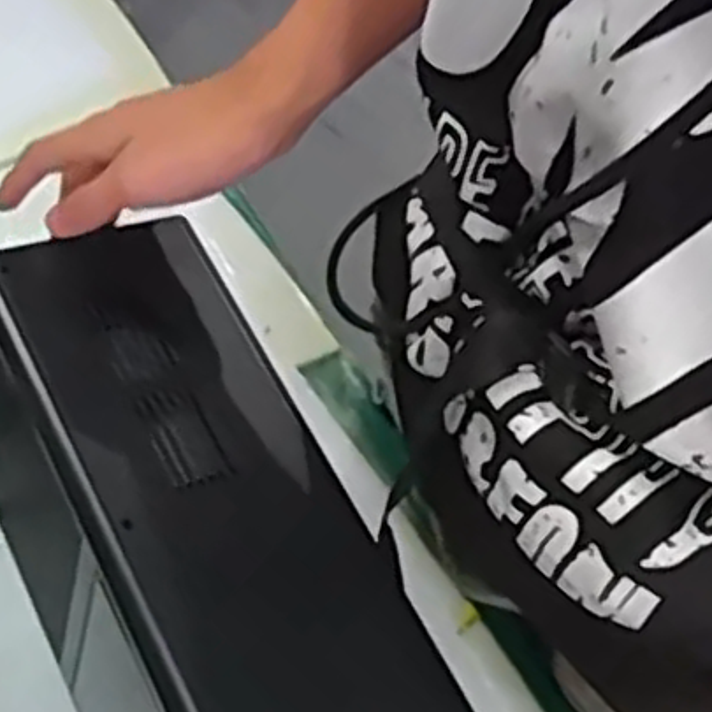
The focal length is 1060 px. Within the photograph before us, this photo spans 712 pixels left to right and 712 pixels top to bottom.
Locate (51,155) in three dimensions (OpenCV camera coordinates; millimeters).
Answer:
(-155, -101, 540)

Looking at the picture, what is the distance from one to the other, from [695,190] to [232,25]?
1.948 metres

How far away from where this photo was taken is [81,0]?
3.104 ft

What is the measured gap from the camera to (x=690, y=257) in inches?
12.11

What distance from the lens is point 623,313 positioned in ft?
1.080

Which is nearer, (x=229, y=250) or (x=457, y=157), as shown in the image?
(x=457, y=157)

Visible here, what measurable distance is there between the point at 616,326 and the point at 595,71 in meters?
0.076

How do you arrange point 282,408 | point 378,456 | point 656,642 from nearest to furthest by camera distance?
point 656,642 < point 282,408 < point 378,456

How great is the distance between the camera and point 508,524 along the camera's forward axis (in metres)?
0.437

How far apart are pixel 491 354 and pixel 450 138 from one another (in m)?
0.082

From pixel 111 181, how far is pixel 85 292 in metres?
0.076

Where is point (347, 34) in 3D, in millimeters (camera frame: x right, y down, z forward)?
(-5, -139, 485)

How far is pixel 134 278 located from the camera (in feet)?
1.896

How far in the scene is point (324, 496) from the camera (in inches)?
21.33

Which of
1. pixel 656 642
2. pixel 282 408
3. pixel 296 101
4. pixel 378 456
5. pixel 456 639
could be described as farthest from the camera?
pixel 378 456

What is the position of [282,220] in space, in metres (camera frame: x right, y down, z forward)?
(-0.056, -0.099, 0.799)

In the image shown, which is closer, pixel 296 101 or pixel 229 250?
pixel 296 101

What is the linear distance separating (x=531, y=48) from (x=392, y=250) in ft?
0.625

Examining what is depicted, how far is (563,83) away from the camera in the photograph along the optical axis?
320mm

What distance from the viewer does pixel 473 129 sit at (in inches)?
14.95

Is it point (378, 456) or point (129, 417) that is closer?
point (129, 417)

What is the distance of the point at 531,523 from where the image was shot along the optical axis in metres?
0.418
